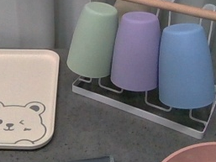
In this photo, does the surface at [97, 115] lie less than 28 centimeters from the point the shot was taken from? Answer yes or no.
no

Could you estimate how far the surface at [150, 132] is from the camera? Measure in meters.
0.536

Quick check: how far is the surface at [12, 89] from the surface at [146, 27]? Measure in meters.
0.272

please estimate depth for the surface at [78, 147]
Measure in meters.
0.499

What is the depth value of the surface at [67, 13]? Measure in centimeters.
71.2

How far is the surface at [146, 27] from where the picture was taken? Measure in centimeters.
48.4

